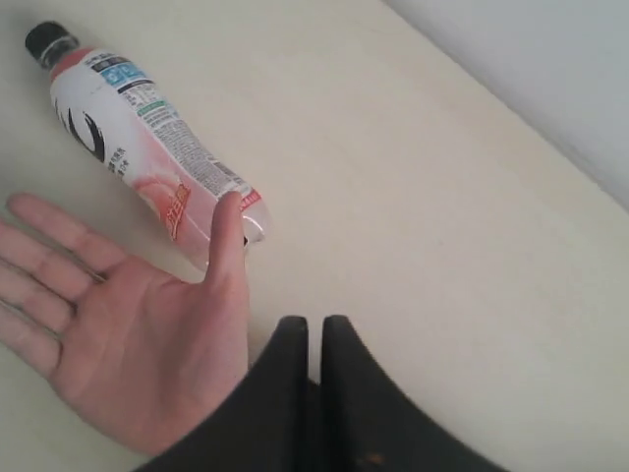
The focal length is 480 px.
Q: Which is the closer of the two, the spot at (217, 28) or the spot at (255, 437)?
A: the spot at (255, 437)
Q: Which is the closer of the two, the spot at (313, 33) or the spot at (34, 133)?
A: the spot at (34, 133)
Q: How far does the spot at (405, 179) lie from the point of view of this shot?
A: 42.3 cm
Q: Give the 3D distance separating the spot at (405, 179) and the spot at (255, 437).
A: 37.1 cm
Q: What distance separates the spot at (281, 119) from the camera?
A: 41.1 cm
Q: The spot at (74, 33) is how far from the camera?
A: 39.0 cm
